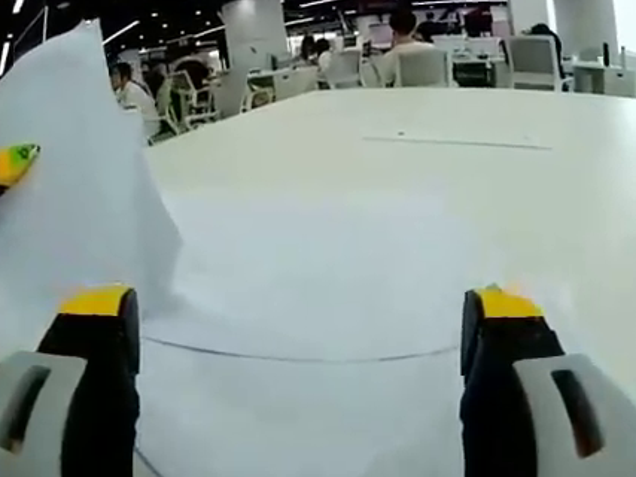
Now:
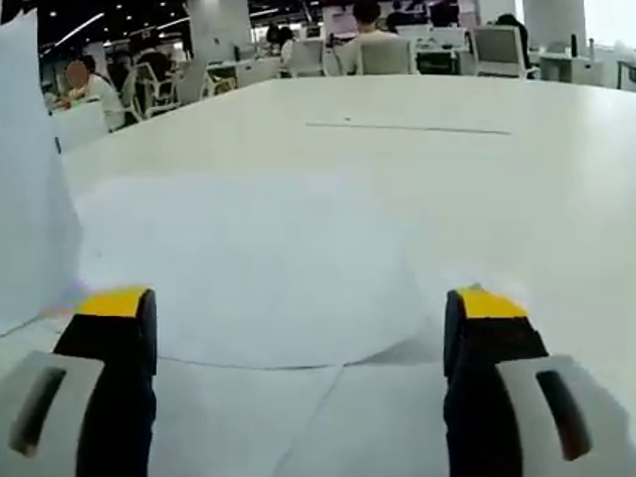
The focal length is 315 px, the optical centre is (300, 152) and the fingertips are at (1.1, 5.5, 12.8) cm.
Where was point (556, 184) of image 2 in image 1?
[593, 195]
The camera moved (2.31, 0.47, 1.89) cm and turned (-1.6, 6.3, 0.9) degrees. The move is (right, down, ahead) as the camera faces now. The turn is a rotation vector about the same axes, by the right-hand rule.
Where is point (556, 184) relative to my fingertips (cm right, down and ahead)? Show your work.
Match in image 1: (593, 195)
Lens distortion: too large to triangulate
Estimated depth: about 21.0 cm
Right of the camera: about 22.8 cm
Down from the camera: about 2.8 cm
Offset = (right, down, depth) - fingertips = (22.8, 2.8, 21.0) - (1.1, 5.5, 12.8) = (21.7, -2.7, 8.2) cm
Would closing now pinch that exact spot? no
